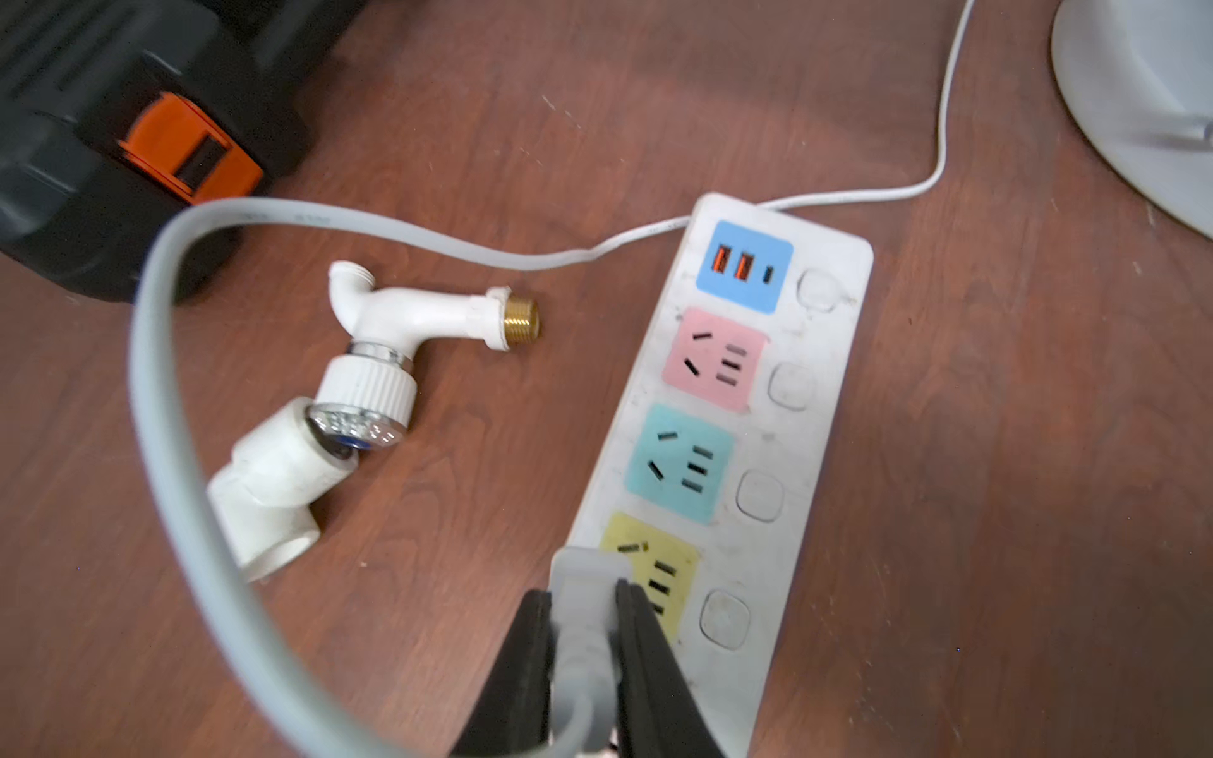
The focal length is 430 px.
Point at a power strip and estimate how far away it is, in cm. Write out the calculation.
Position in the image: (701, 487)
Edge pixels: (604, 444), (812, 499)
Size in the image = sqrt((812 - 604)^2 + (499 - 444)^2) = 215 px
Real size: about 7.9 cm
Distance = focal length * real size / size in the image = 430 * 7.9 / 215 = 15.8 cm
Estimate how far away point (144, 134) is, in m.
0.187
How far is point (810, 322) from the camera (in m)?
0.173
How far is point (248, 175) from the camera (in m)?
0.227
